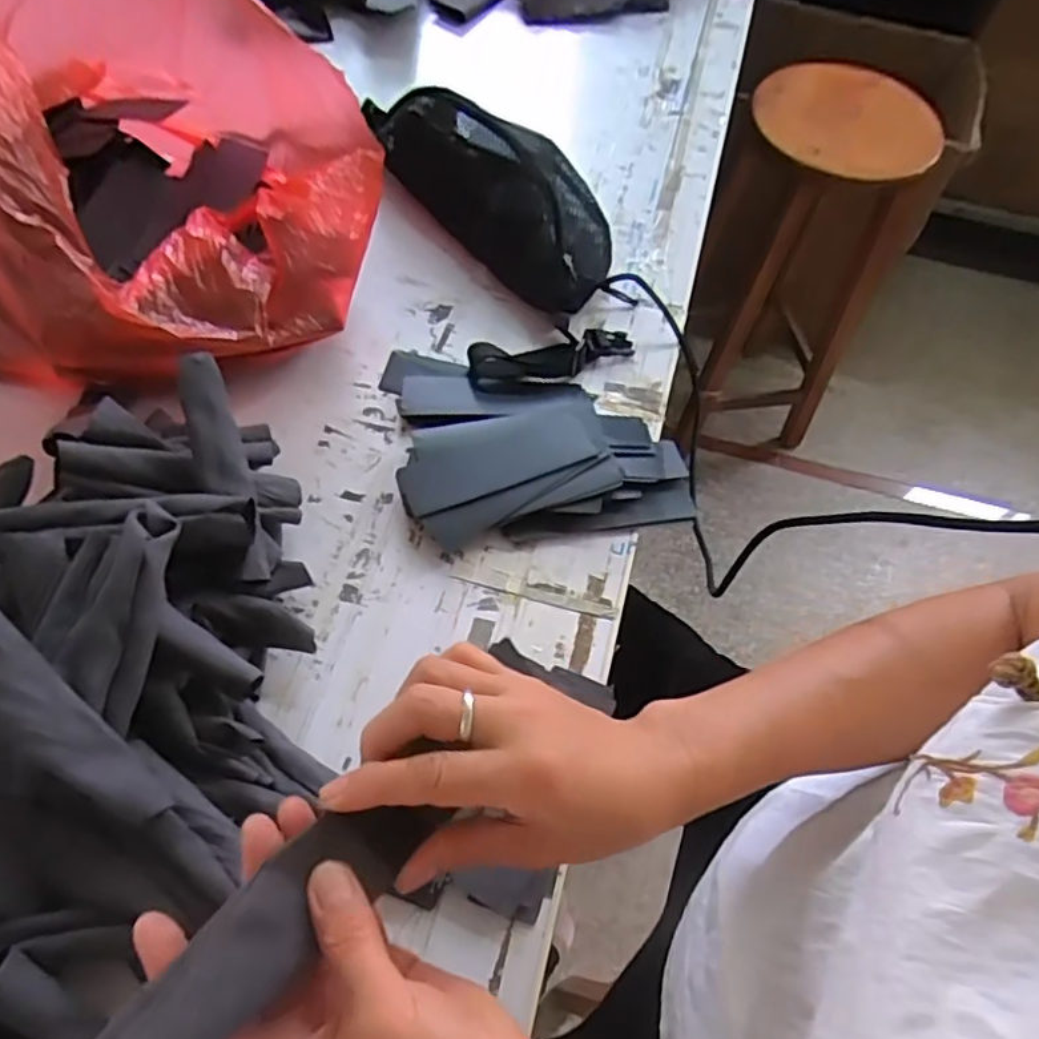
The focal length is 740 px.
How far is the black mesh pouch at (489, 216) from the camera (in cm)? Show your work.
Edges: (364, 103), (580, 310)
Actual size ≈ 28.2 cm
Apparent size = sqrt((580 - 364)^2 + (310 - 103)^2) = 299 px
Distance from the camera = focal length * actual size / apparent size = 740 * 28.2 / 299 = 69.8 cm
